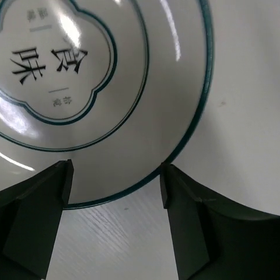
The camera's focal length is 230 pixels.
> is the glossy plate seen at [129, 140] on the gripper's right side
Yes
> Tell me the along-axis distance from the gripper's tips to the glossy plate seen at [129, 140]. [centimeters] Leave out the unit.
2.1
